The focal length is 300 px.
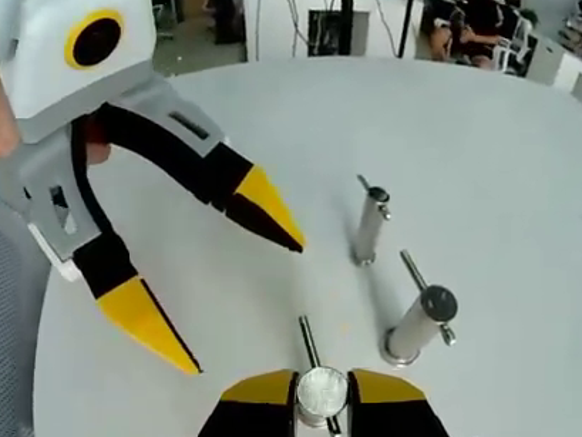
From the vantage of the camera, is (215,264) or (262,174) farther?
(215,264)

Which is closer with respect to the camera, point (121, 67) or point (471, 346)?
point (121, 67)

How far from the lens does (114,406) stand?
0.139 m

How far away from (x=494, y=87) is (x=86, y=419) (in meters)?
0.754

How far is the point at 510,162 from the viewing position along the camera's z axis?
0.960ft

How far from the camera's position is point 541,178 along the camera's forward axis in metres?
0.277

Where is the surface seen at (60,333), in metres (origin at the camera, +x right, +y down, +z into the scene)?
(-0.179, 0.084, 0.169)

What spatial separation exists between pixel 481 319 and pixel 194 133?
0.218 meters

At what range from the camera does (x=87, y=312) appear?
0.182 m

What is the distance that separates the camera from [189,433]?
0.133 meters

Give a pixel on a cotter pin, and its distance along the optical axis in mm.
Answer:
[305, 340], 167 mm

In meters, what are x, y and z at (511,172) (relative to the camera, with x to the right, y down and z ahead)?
(0.254, -0.058, 0.281)

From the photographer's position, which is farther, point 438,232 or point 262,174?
point 438,232

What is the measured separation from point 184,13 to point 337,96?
4.666 meters

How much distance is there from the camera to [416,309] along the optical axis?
124 millimetres

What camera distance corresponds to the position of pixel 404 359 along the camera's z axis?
0.501ft

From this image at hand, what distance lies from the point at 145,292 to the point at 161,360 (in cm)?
8.8

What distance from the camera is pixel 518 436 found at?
0.112 meters
